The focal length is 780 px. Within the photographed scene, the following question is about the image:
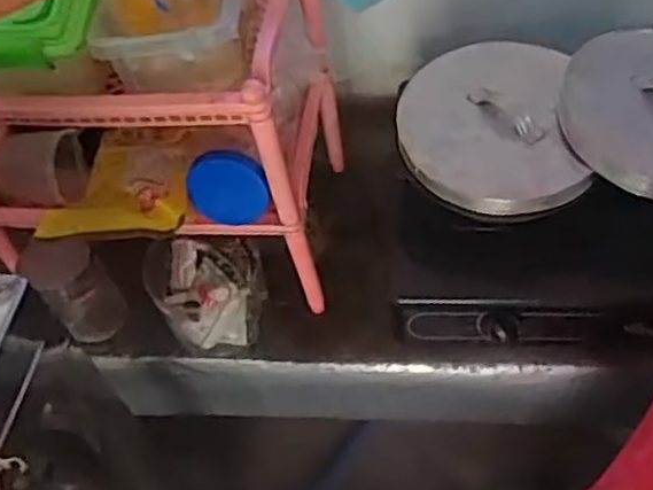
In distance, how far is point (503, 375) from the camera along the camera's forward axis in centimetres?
95.4

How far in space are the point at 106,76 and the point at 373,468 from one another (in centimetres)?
76.0

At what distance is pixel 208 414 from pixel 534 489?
0.539m

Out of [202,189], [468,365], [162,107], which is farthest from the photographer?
[468,365]

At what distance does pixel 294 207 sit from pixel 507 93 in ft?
0.964

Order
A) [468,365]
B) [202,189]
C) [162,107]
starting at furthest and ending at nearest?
1. [468,365]
2. [202,189]
3. [162,107]

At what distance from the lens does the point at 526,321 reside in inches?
34.79

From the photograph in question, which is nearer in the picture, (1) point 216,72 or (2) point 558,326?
(1) point 216,72

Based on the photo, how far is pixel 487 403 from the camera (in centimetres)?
101.8

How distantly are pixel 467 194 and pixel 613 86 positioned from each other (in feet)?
0.727

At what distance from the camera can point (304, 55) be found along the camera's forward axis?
0.955m

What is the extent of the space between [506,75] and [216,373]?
52.5 cm

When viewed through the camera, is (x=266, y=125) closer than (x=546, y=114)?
Yes

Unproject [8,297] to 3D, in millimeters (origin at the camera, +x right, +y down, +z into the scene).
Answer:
(-252, 44, 658)

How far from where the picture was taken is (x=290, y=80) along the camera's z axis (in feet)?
3.204

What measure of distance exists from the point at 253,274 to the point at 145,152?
0.186m

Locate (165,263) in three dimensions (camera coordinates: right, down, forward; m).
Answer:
(-0.204, 0.025, 1.037)

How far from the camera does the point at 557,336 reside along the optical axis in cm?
89.6

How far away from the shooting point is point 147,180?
89.1cm

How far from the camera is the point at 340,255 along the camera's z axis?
105.7 cm

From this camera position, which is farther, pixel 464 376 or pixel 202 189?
pixel 464 376

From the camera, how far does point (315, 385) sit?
3.395ft

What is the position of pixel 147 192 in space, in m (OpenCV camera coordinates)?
(-0.192, -0.056, 0.880)
